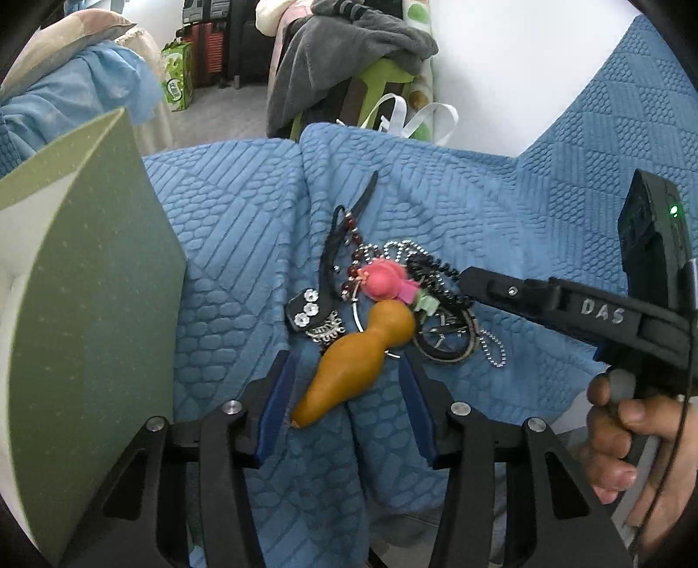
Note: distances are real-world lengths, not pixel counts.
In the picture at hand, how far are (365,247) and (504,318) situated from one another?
13.2cm

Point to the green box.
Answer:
(91, 280)

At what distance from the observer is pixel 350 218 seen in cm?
17.5

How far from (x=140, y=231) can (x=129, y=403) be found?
0.229 feet

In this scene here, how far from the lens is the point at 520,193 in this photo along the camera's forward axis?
12.65 inches

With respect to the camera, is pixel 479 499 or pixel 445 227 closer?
pixel 479 499

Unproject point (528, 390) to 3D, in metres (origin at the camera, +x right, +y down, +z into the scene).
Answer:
(0.150, 0.083, 0.170)

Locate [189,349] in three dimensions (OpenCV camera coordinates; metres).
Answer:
(-0.089, 0.034, 0.131)

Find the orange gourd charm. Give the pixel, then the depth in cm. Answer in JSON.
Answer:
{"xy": [353, 358], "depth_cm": 12.6}

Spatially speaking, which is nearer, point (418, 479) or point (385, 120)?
point (418, 479)

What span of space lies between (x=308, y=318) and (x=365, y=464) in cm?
8.7

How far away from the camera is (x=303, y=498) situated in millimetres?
106

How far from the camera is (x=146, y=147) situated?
52.3 centimetres

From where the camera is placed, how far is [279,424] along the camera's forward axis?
8.2cm

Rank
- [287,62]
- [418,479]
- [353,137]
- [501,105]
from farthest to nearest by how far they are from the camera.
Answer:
[287,62]
[501,105]
[353,137]
[418,479]

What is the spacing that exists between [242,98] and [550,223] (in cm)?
138.5

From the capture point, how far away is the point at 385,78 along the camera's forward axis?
486 millimetres

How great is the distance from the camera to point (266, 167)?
21.0 centimetres

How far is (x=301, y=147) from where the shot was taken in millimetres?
231

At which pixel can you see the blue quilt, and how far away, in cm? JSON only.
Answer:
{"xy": [244, 244], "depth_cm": 17.0}
